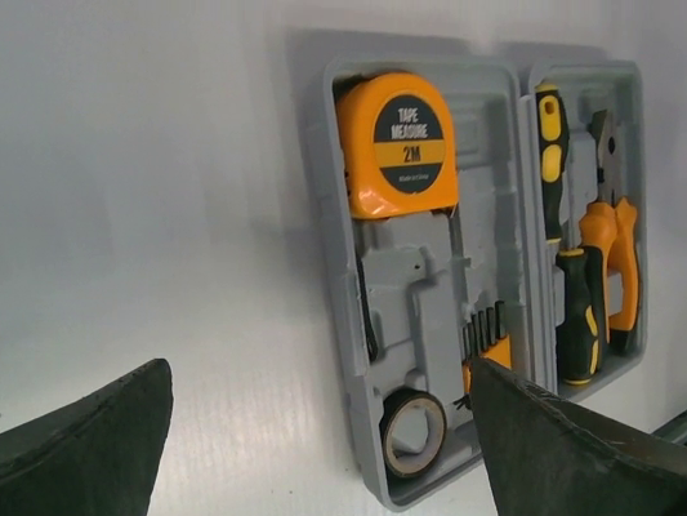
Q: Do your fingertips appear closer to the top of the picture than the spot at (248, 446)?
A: Yes.
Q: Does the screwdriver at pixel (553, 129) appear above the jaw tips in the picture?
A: Yes.
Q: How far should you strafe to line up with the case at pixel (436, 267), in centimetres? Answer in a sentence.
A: To be in line with the case at pixel (436, 267), the fingertips should slide 5.5 centimetres to the right.
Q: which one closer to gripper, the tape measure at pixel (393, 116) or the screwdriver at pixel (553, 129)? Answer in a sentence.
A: Between the tape measure at pixel (393, 116) and the screwdriver at pixel (553, 129), my fingertips are closest to the tape measure.
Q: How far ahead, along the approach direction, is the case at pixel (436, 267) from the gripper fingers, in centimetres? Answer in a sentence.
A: The approach-axis offset between the TCP and the case at pixel (436, 267) is 8.9 centimetres.
